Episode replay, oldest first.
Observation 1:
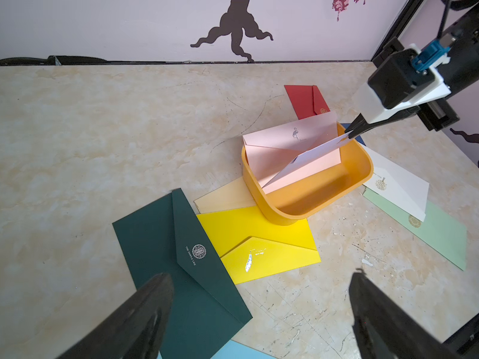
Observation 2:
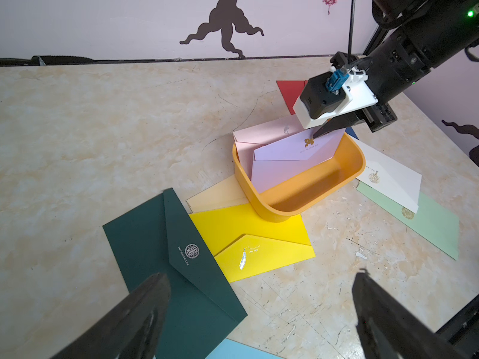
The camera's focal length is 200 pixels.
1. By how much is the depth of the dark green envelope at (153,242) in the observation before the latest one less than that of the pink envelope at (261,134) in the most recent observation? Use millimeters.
50 millimetres
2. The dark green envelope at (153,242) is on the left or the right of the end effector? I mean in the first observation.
Left
